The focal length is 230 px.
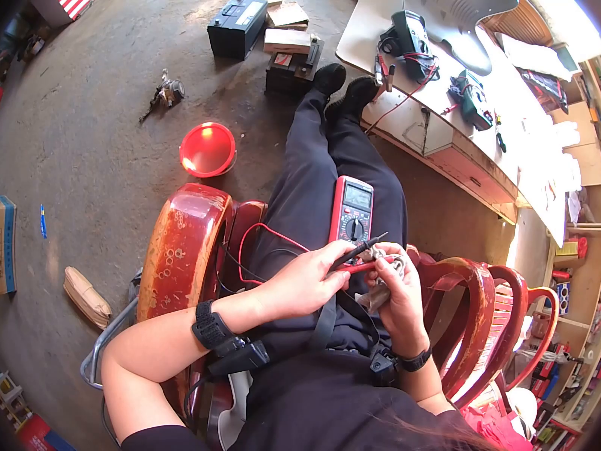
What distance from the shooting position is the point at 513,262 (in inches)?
46.52

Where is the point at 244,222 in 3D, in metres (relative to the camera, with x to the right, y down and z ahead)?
(-0.129, -0.007, 0.528)

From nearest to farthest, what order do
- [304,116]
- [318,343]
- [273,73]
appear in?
[318,343] → [304,116] → [273,73]

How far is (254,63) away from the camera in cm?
84.1

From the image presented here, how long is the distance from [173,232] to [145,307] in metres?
0.11

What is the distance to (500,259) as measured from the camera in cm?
113.9

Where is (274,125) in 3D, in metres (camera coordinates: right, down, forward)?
(-0.101, -0.394, 0.851)

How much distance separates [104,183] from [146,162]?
0.24m

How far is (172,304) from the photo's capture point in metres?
0.25

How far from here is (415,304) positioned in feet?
0.87

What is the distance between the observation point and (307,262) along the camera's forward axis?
258mm

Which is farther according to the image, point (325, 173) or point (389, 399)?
point (325, 173)

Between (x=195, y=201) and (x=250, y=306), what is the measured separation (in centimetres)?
17.4

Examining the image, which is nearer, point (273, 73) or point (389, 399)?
point (389, 399)

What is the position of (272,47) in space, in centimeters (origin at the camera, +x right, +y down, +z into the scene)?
(-9.7, -61.5, 62.8)

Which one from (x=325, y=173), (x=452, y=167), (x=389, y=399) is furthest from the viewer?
(x=452, y=167)

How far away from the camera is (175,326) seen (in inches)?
8.19

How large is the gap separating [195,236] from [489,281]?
23.53 inches

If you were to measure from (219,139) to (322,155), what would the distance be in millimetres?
441

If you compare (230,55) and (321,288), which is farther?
(230,55)

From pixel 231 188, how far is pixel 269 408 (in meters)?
0.72

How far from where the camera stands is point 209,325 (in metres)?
0.21

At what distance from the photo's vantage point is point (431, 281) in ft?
1.81
